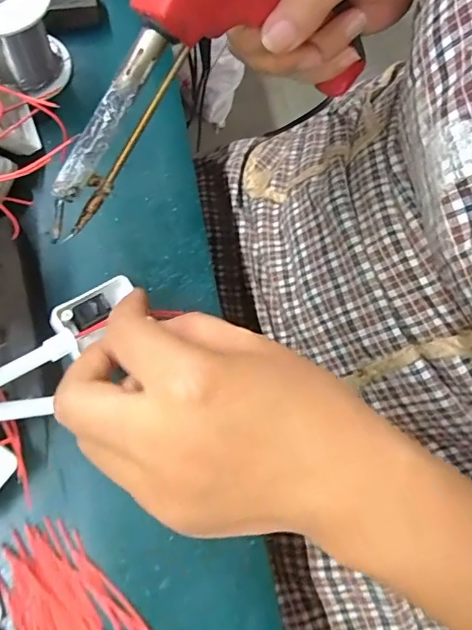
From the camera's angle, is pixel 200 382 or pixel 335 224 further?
pixel 335 224

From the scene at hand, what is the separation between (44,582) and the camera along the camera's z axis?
0.766 ft

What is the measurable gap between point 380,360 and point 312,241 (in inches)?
3.52

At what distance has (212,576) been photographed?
24.7 cm

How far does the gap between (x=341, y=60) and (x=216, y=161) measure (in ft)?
0.626

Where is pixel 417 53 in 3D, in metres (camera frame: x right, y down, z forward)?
(0.086, -0.125, 0.219)

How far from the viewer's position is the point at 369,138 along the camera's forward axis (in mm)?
317

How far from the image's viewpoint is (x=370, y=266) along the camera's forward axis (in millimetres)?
295

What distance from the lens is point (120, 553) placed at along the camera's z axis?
24.4cm

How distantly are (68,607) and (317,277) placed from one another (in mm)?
225

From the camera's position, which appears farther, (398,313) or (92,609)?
(398,313)

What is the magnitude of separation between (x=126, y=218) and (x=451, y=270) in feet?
0.596

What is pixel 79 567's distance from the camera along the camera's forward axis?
0.238 m

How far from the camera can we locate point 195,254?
28.8 cm

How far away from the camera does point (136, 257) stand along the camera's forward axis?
0.930 ft

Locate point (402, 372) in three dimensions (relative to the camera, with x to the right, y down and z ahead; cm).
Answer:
(9.4, 2.9, 29.1)

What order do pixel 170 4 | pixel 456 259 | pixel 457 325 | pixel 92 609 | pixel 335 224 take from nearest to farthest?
pixel 170 4 → pixel 456 259 → pixel 92 609 → pixel 457 325 → pixel 335 224

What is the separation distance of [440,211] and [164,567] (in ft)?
0.681

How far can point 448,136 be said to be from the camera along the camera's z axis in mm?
200

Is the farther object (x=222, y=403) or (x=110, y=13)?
(x=110, y=13)

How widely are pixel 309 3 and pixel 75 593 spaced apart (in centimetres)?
28.9

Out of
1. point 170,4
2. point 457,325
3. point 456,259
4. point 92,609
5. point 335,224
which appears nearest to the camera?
point 170,4

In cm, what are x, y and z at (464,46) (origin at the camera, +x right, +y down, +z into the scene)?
(9.4, -11.2, 19.3)
